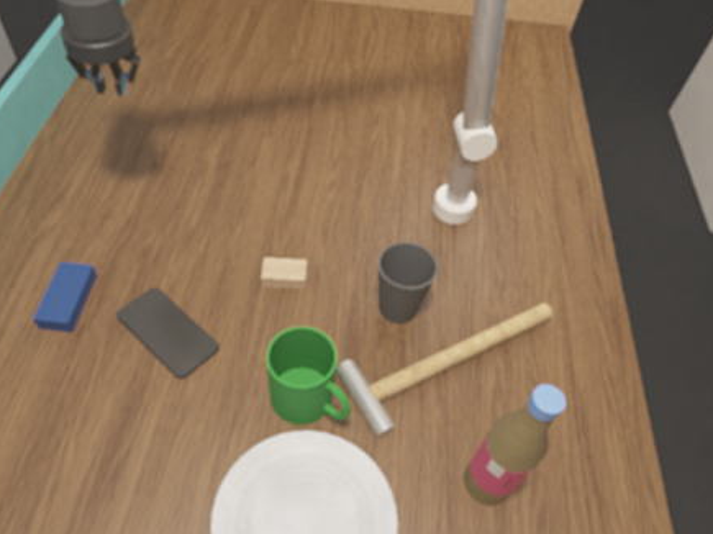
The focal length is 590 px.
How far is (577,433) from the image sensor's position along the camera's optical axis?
2.620 feet

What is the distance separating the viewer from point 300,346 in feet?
2.546

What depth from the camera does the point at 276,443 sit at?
2.418 ft

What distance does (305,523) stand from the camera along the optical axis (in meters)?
0.691

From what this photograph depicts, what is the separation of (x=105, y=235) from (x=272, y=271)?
28.9 centimetres

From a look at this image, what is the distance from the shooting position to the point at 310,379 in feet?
2.662

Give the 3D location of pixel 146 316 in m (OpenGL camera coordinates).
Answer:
(-0.306, -0.074, -0.848)

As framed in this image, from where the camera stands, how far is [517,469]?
63.0 cm

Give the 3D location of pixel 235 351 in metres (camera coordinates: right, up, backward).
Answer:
(-0.173, -0.121, -0.834)

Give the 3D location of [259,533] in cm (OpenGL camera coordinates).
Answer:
(-11.3, -31.2, -68.0)

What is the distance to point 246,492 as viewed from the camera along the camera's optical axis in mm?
702

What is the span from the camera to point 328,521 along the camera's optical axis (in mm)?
695

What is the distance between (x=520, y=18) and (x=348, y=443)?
115.1cm

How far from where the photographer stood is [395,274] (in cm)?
88.8
